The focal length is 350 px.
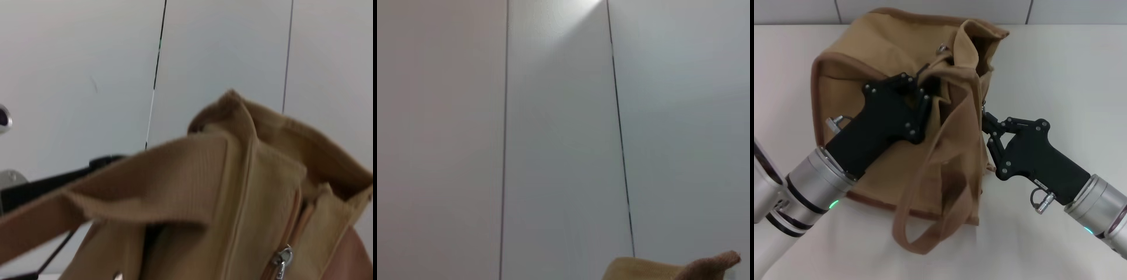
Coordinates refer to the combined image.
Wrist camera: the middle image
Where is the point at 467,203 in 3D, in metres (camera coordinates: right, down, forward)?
(-0.137, 0.091, 0.527)

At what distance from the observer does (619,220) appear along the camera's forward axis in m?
0.838

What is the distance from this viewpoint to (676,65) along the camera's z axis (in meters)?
0.916

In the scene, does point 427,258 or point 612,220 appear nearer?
point 427,258

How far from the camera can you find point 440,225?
1.592ft

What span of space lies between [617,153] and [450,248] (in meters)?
0.538

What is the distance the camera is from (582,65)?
35.84 inches

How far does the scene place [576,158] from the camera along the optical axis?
0.778 m

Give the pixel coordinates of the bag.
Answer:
(651, 270)

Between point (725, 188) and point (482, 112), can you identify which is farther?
point (725, 188)

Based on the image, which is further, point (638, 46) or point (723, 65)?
point (638, 46)

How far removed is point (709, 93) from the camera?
84.0 cm

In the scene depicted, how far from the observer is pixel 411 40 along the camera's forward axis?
20.96 inches

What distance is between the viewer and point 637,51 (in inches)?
39.78

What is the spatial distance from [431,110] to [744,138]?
0.630 meters

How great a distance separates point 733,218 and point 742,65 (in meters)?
0.346

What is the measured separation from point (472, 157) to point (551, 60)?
0.345 metres

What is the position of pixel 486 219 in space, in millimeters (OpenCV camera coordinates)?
(-112, 120, 548)
